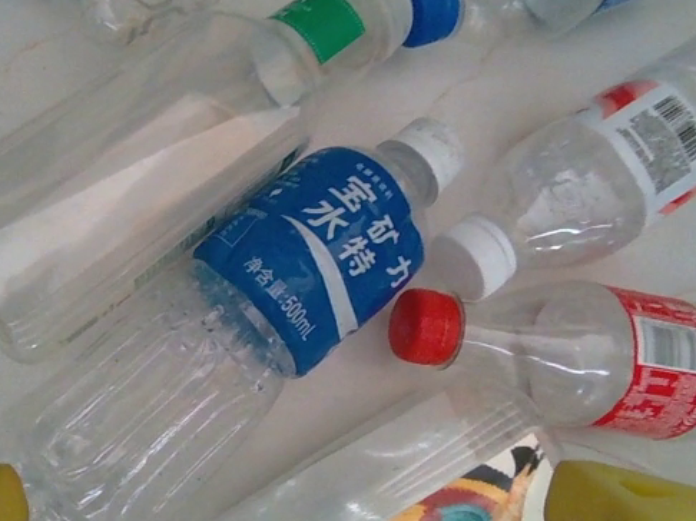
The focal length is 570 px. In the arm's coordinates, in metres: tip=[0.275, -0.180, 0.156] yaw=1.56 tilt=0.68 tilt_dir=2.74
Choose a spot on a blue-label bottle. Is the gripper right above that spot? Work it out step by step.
Blue-label bottle: at (304, 262)
Spot straight below the gripper: (202, 440)
Offset right in the picture: about 0.029 m
Offset up in the picture: about 0.054 m
Picture right, in the arm's axes = (cos(yaw), sin(yaw)) = (cos(1.56), sin(1.56)) = (0.011, 1.000)
Picture up, in the arm's axes = (-sin(yaw), cos(yaw)) = (-1.000, 0.011)
Move = offset right * picture right + offset up * picture up = 0.029 * (0.011, 1.000) + 0.054 * (-1.000, 0.011) = (-0.054, 0.030) m
Goal = tip + move = (0.275, -0.180) + (-0.054, 0.030) = (0.221, -0.150) m
Length of the move = sqrt((-0.054)^2 + 0.030^2) = 0.062 m
Lined up (within 0.02 m)? 0.062 >= 0.02, so no
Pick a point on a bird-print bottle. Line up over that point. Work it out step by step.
Bird-print bottle: at (418, 520)
Spot straight below the gripper: (202, 440)
Offset right in the picture: about 0.067 m
Offset up in the picture: about -0.026 m
Picture right, in the arm's axes = (cos(yaw), sin(yaw)) = (cos(1.56), sin(1.56)) = (0.011, 1.000)
Picture up, in the arm's axes = (-sin(yaw), cos(yaw)) = (-1.000, 0.011)
Move = offset right * picture right + offset up * picture up = 0.067 * (0.011, 1.000) + (-0.026) * (-1.000, 0.011) = (0.027, 0.067) m
Goal = tip + move = (0.275, -0.180) + (0.027, 0.067) = (0.302, -0.113) m
Length of the move = sqrt(0.027^2 + 0.067^2) = 0.072 m
Lined up before moving (within 0.02 m)? 0.072 >= 0.02, so no
